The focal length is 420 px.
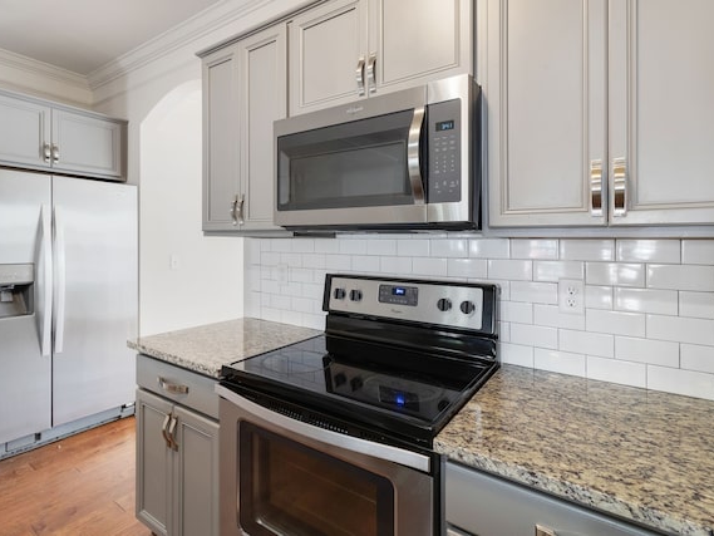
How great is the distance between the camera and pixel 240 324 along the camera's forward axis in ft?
6.88

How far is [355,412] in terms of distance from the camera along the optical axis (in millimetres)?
1064

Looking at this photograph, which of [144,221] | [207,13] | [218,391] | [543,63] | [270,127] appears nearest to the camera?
[543,63]

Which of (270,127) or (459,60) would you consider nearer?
(459,60)

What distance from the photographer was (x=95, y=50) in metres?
2.90

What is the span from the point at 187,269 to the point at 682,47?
3.36 meters

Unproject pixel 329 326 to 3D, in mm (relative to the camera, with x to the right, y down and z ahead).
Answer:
(-122, 258, 1842)

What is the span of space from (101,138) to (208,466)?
103 inches

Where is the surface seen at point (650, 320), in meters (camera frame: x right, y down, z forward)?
(0.85, 0.15, 1.24)

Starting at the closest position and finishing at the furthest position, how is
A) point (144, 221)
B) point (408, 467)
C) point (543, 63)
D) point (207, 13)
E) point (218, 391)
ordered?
point (408, 467) → point (543, 63) → point (218, 391) → point (207, 13) → point (144, 221)

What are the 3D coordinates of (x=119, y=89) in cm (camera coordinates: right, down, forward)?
(-182, -136, 318)

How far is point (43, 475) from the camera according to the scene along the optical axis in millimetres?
2331

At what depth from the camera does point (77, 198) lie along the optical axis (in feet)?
8.82

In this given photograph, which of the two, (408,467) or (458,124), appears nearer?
(408,467)

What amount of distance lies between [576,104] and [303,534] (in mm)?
1389

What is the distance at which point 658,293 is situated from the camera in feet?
4.03

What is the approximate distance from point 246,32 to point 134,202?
5.82ft

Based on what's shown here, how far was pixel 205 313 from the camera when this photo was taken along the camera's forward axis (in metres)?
3.68

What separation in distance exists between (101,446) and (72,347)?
667mm

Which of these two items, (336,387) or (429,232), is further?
(429,232)

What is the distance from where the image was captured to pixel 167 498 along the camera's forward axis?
1626 millimetres

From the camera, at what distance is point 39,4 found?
2.33 m

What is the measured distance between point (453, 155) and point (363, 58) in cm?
53
